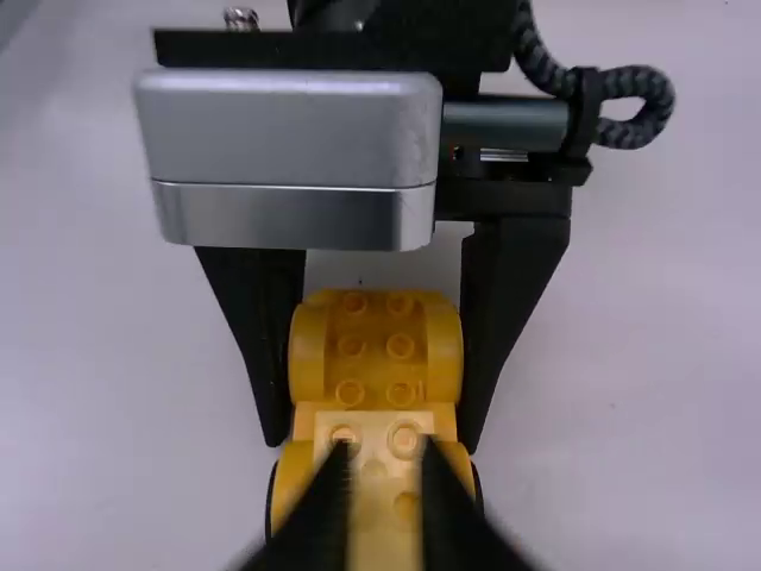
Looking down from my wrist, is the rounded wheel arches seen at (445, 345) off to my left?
no
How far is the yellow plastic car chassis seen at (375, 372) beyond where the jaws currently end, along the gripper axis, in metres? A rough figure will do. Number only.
0.04
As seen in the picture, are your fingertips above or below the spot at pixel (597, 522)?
above
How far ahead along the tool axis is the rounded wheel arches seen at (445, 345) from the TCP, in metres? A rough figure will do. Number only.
0.05
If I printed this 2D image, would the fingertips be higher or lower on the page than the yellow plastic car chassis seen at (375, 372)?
lower
